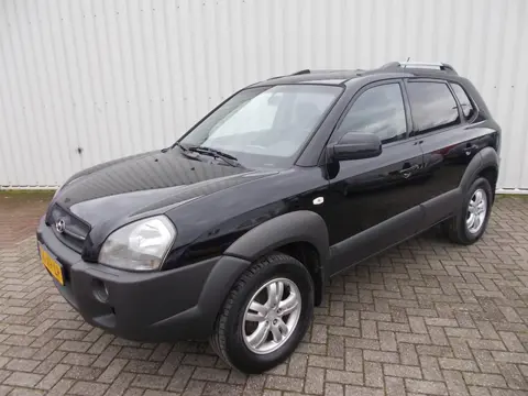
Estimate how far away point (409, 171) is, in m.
2.810
